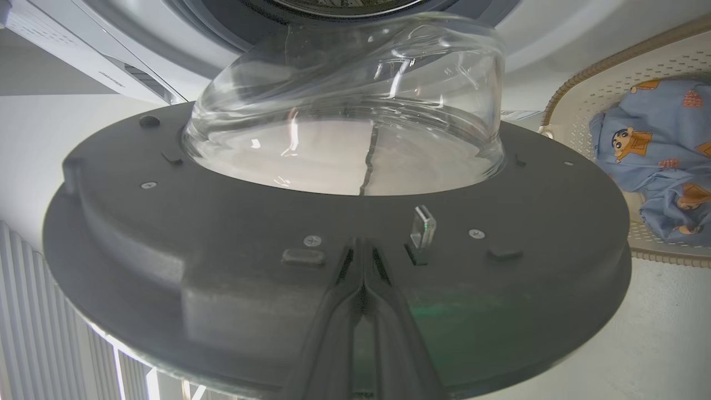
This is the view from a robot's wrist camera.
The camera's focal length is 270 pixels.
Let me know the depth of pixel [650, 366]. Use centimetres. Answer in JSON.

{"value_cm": 38.4}

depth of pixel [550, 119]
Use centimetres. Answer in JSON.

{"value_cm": 41.4}

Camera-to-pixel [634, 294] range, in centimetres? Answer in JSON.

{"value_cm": 41.3}

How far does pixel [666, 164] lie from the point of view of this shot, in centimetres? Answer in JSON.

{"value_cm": 32.2}

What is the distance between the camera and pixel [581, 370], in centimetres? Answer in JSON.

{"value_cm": 49.2}

